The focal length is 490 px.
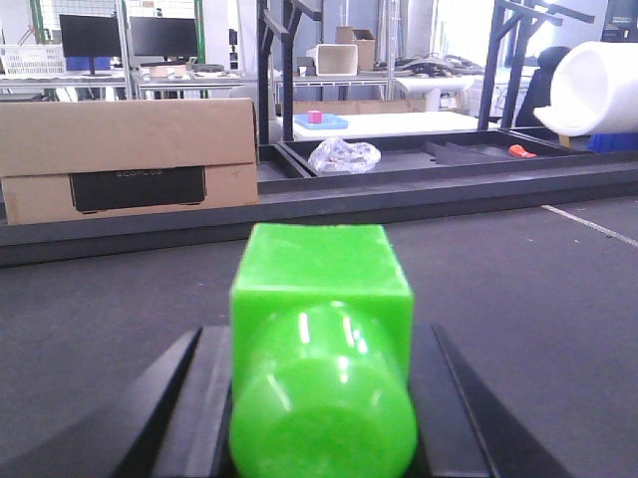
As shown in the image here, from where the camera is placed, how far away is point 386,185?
134.2 centimetres

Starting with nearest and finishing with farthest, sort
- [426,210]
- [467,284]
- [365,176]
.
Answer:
[467,284], [426,210], [365,176]

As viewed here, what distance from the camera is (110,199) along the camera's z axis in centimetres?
92.4

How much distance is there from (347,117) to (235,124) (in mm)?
1702

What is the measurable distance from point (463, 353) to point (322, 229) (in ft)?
2.035

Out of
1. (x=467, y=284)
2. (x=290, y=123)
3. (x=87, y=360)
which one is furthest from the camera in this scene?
(x=290, y=123)

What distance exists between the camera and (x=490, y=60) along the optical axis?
2.092m

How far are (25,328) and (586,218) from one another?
1155 millimetres

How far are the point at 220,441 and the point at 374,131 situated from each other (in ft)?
7.366

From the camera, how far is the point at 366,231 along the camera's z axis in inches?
4.85

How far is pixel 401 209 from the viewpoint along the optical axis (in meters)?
1.111

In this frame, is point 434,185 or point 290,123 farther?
point 290,123

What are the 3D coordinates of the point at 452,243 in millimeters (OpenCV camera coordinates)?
(299, 53, 1015)

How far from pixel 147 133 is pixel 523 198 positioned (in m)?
0.882

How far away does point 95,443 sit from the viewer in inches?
2.97

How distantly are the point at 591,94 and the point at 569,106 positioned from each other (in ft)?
0.272

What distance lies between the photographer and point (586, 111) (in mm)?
1725

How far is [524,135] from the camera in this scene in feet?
6.722

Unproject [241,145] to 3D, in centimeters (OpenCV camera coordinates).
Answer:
(-12.8, -14.2, 97.4)

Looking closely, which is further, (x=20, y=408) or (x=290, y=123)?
(x=290, y=123)

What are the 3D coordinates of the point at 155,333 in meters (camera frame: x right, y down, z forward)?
(-0.216, 0.165, 0.709)

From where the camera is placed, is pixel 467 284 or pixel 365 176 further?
pixel 365 176

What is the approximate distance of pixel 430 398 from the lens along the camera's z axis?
0.088 metres
